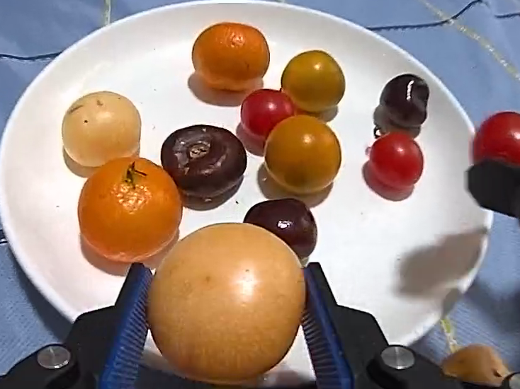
Question: Hey, how wide's the pale fruit at pixel (228,291) (cm)? No need to be exact. Write numbers in words.
Answer: Four centimetres.

Question: depth check: the white oval plate vs the pale fruit at pixel (228,291), which is farther
Answer: The white oval plate.

